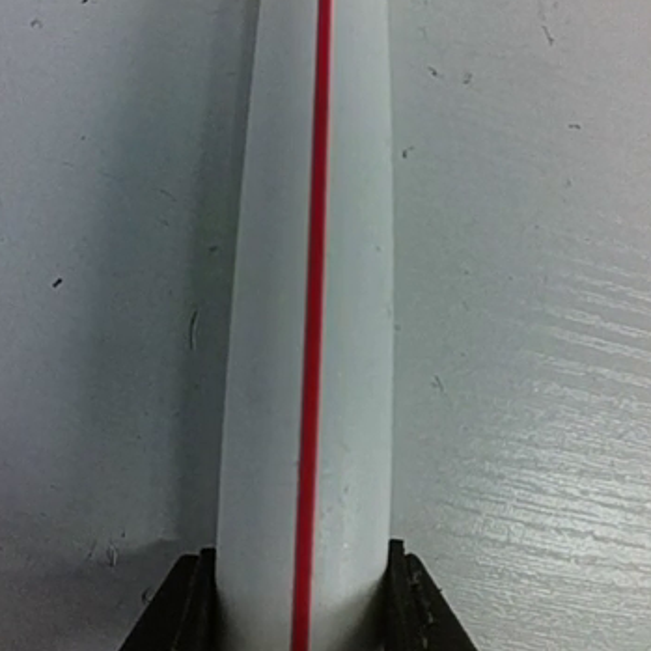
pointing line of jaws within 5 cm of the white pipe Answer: yes
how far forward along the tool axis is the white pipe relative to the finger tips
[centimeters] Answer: 1.8
